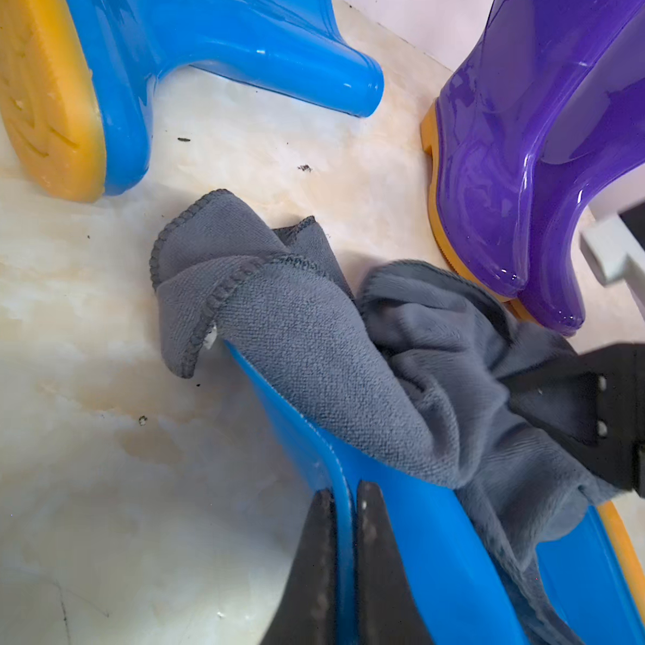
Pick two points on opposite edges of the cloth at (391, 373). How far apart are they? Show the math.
Physical size ≈ 25.2 cm
Edges: (180, 215), (583, 516)
Size in pixels = sqrt((583 - 180)^2 + (516 - 215)^2) = 503 px
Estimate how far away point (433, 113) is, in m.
0.41
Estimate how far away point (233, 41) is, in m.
0.26
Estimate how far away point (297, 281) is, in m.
0.13
